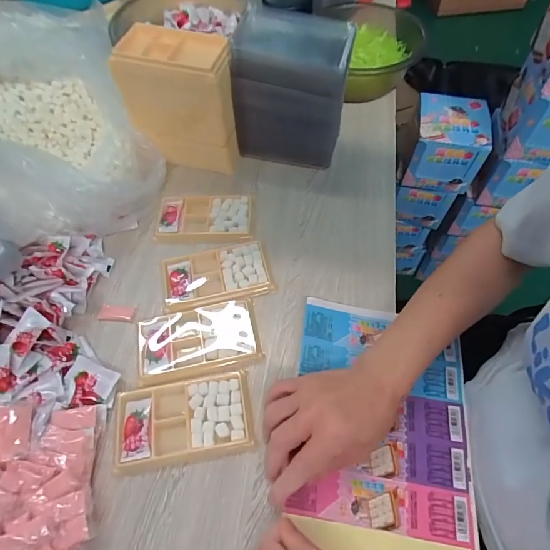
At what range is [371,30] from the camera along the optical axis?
687mm

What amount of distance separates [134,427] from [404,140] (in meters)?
0.95

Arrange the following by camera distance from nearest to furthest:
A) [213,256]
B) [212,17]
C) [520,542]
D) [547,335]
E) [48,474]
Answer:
[547,335] → [520,542] → [48,474] → [213,256] → [212,17]

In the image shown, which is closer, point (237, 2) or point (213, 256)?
point (213, 256)

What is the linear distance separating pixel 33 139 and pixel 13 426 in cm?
45.2

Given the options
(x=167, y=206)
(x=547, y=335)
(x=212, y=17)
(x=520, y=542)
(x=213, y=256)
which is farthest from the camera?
(x=212, y=17)

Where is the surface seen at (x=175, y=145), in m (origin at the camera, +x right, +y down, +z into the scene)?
(-0.146, -0.190, 0.544)

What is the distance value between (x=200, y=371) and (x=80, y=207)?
9.71 inches

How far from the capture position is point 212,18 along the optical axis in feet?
2.40

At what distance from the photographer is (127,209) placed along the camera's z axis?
497 mm

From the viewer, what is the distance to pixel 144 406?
377 mm

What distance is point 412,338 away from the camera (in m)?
0.36

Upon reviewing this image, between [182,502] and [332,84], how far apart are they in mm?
476

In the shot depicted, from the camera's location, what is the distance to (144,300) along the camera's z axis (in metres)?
0.46

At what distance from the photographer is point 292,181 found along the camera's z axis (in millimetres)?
556

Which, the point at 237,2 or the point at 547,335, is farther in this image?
the point at 237,2

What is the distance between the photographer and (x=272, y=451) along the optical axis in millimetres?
312

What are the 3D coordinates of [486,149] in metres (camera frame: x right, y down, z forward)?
(0.443, -0.262, 0.775)

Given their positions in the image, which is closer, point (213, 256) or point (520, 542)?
point (520, 542)

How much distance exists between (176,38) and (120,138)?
154 millimetres

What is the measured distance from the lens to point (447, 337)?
0.36 metres

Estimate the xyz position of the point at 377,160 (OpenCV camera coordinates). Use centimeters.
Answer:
(16.5, -18.5, 59.6)

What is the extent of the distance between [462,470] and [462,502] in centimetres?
2.6
